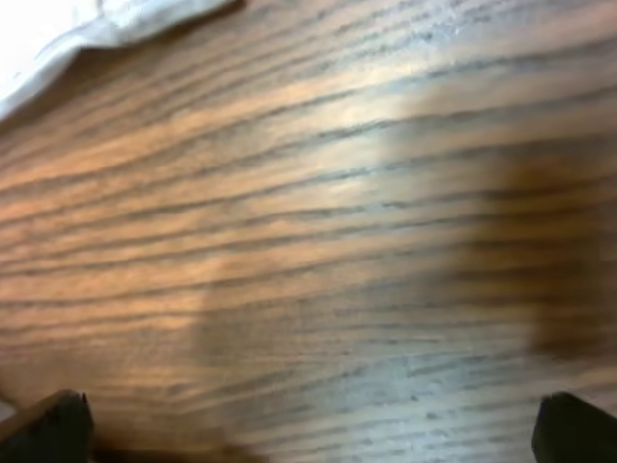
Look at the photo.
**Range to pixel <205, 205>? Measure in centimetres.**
The camera is 12.6 centimetres from pixel <205, 205>.

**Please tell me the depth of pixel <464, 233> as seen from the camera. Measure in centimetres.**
Looks like 10.9 centimetres.

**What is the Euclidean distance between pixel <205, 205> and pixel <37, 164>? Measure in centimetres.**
5.4 centimetres

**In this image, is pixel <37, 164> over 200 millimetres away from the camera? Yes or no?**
no

